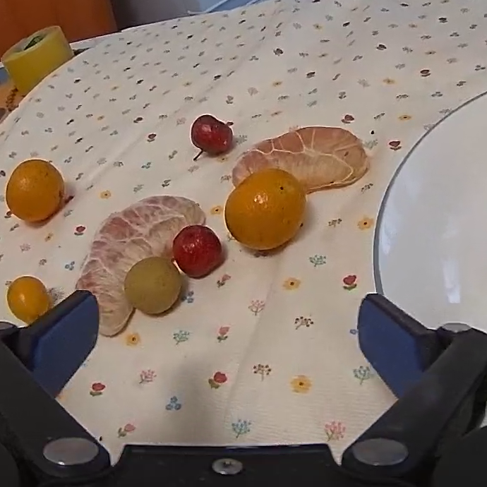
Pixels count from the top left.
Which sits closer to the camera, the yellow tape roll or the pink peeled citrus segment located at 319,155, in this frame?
the pink peeled citrus segment
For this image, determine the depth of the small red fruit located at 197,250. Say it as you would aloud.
twenty-five centimetres
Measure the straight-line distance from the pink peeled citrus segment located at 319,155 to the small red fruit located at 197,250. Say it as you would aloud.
eight centimetres
